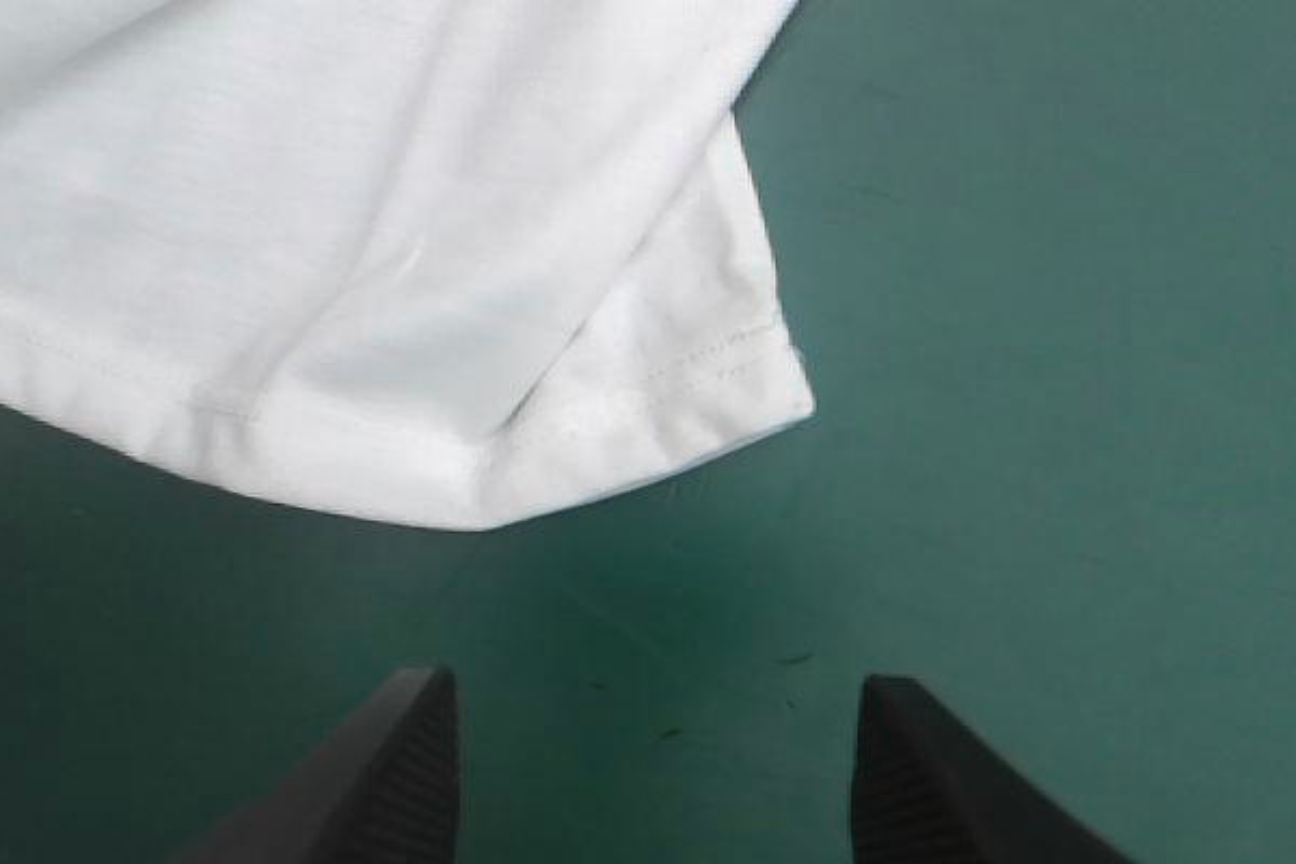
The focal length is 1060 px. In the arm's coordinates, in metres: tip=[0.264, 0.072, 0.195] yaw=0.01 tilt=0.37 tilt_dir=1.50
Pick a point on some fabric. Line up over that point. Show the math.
Fabric: at (396, 260)
Spot straight below the gripper: (633, 616)
Gap right in the picture ≈ -0.051 m
Gap up in the picture ≈ 0.075 m
Picture right, in the arm's axes = (cos(yaw), sin(yaw)) = (cos(0.01), sin(0.01)) = (1.000, 0.010)
Picture up, in the arm's axes = (-sin(yaw), cos(yaw)) = (-0.010, 1.000)
Move = gap right × picture right + gap up × picture up = -0.051 × (1.000, 0.010) + 0.075 × (-0.010, 1.000) = (-0.052, 0.074) m
New position = tip + move = (0.264, 0.072) + (-0.052, 0.074) = (0.212, 0.146) m
Length of the move = √((-0.052)² + 0.074²) = 0.090 m
Lined up already (within 0.02 m)? 0.090 ≥ 0.02, so no
